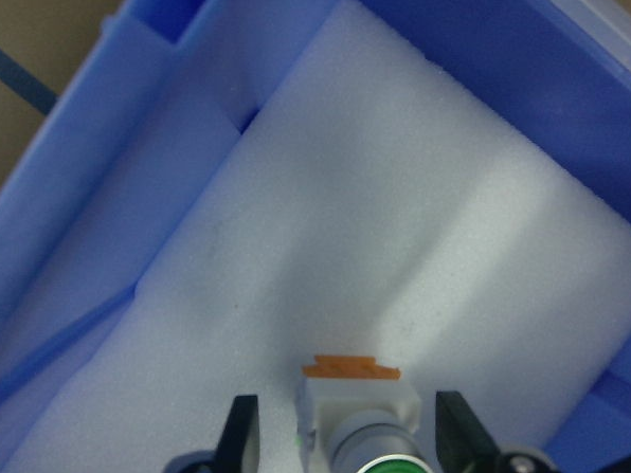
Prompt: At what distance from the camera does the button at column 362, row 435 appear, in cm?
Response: Looks like 16.1 cm.

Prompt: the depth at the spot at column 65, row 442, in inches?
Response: Depth: 8.4 in.

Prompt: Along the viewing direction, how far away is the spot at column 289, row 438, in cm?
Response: The spot at column 289, row 438 sits about 22.2 cm away.

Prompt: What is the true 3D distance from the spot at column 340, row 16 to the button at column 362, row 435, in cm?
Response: 16.3 cm or so.

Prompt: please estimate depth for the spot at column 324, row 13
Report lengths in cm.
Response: That's 19.3 cm.

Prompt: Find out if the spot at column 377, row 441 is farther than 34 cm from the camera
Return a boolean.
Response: false

